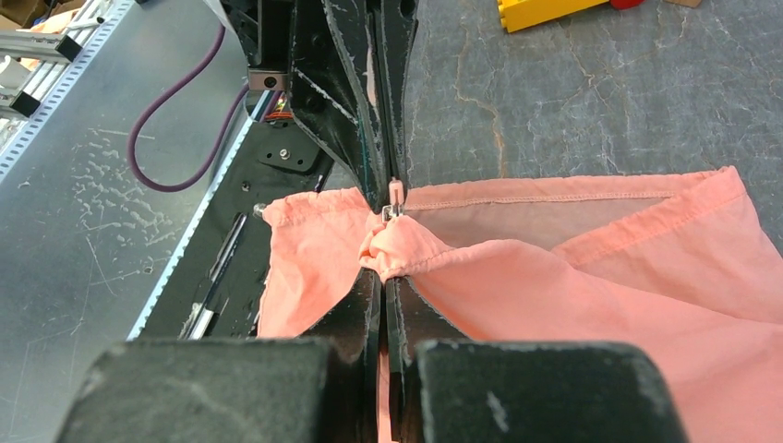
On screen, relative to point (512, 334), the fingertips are higher.
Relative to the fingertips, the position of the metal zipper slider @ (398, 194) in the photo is higher.
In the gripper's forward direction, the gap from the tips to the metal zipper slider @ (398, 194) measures 2.6 centimeters.
